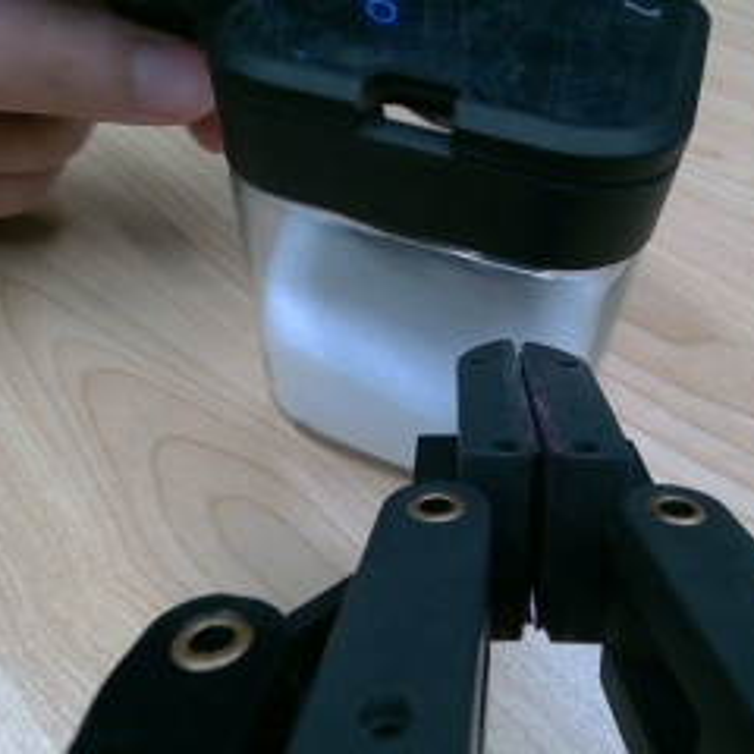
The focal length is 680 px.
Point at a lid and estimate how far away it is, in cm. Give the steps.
Pixel: (548, 86)
Endpoints: (227, 135), (686, 135)
Size in pixels = 686 − 227 = 459 px
Physical size ≈ 6.7 cm
Distance from the camera = focal length × physical size / size in pixels = 680 × 6.7 / 459 = 9.9 cm
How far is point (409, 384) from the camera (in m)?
0.118
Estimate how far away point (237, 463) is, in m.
0.150
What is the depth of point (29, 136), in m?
0.163
